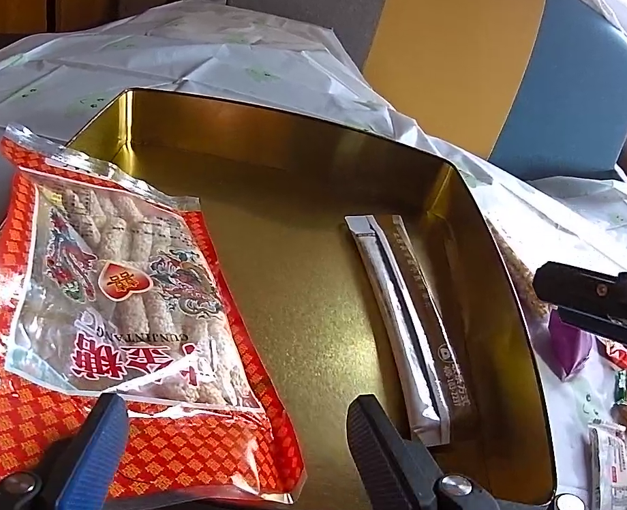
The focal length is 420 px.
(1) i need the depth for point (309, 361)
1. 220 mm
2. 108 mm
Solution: 1
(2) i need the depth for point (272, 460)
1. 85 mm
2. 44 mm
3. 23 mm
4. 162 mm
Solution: 4
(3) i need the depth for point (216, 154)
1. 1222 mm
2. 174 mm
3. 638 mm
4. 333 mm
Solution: 4
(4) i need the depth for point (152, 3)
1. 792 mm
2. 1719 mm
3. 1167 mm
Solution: 3
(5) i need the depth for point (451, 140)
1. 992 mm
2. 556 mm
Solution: 1
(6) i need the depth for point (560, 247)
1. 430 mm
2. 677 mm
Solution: 1
